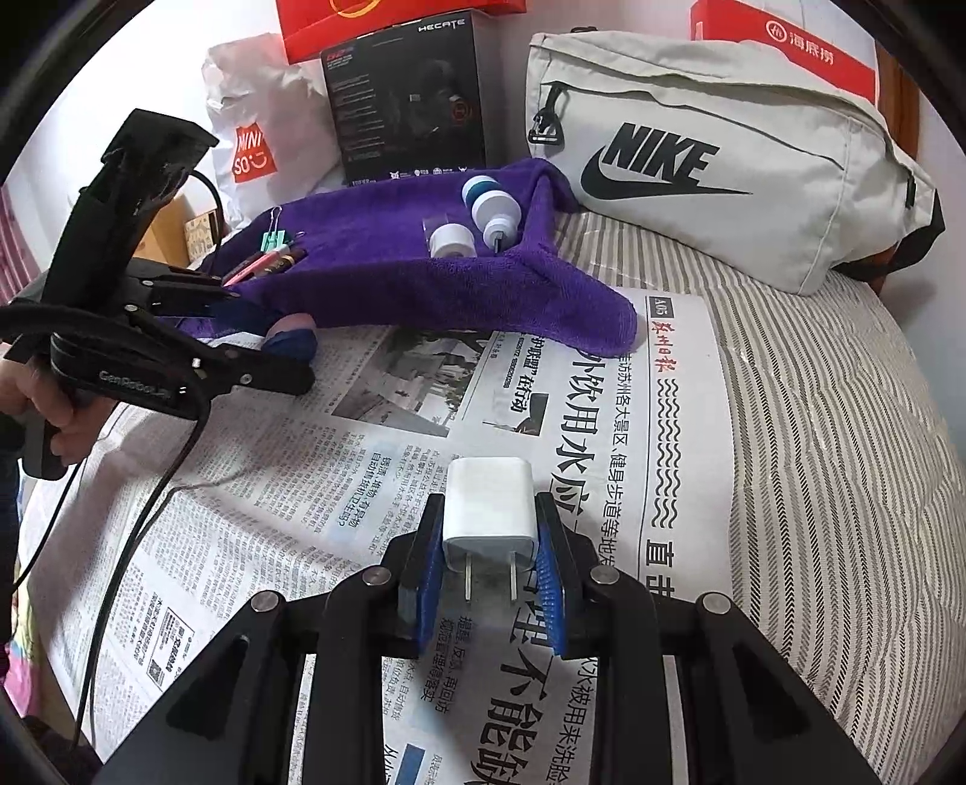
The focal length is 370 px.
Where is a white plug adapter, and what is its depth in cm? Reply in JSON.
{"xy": [491, 508], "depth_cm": 10.2}
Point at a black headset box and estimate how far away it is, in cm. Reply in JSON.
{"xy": [404, 107], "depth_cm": 33.1}
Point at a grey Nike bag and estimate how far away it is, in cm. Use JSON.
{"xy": [716, 145], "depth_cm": 17.8}
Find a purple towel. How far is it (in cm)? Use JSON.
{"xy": [367, 268], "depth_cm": 18.0}
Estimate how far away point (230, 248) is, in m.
0.296
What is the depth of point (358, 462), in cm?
14.7
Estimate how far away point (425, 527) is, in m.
0.099
